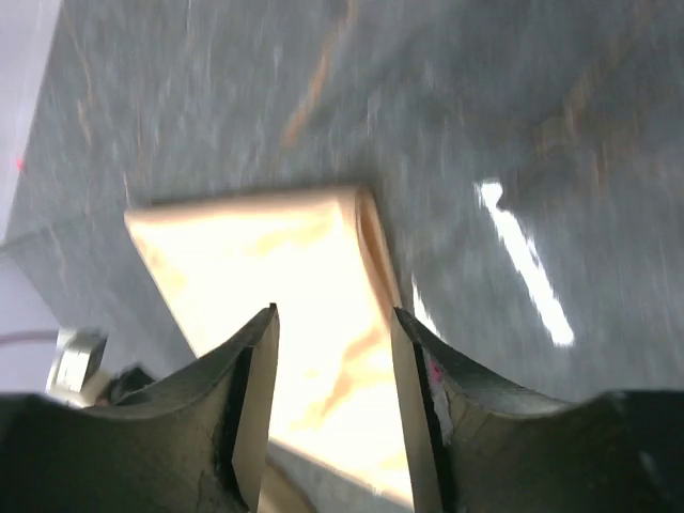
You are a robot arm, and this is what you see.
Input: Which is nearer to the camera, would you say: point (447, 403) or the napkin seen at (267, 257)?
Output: point (447, 403)
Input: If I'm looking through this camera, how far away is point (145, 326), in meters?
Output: about 0.496 meters
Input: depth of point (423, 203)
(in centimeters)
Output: about 18.6 centimeters
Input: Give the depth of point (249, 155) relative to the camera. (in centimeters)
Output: about 24.0 centimeters
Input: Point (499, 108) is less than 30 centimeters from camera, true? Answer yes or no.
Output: yes
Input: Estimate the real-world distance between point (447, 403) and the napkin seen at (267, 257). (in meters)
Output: about 0.208 meters
